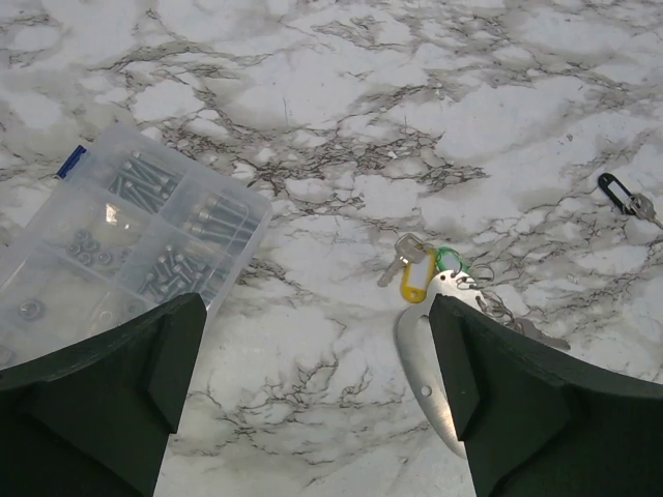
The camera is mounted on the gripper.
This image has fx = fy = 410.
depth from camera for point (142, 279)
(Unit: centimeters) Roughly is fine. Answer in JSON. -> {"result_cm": 28}
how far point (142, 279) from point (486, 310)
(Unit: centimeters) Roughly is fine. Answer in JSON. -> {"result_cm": 26}
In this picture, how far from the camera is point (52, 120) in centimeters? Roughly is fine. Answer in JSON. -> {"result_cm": 33}
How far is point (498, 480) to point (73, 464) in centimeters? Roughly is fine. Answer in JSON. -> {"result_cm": 9}
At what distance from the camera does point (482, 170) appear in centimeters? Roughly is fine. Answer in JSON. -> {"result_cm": 37}
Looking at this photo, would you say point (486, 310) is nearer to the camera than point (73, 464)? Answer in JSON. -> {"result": false}
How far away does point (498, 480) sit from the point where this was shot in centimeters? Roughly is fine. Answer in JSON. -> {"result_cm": 9}
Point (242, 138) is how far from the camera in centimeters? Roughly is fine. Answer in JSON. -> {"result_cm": 35}
